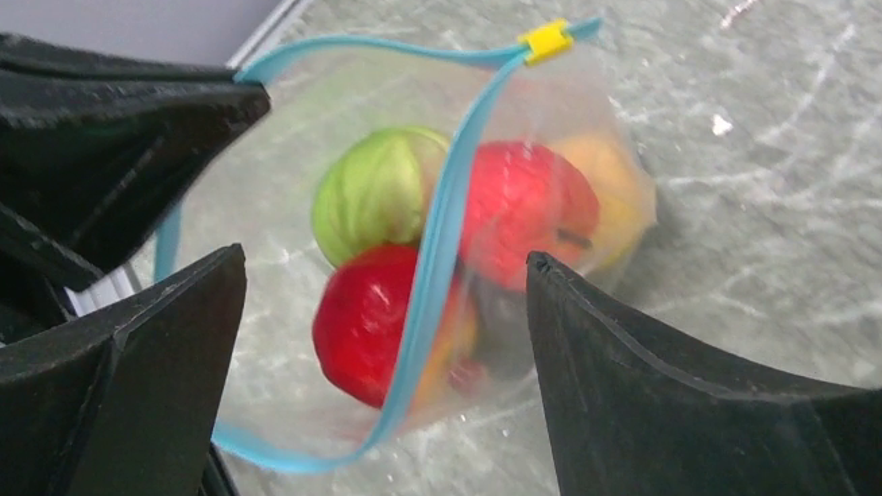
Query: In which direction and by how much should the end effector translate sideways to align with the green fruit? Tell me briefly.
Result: Probably 0.9 cm left.
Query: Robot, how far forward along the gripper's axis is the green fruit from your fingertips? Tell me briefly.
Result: 10.5 cm.
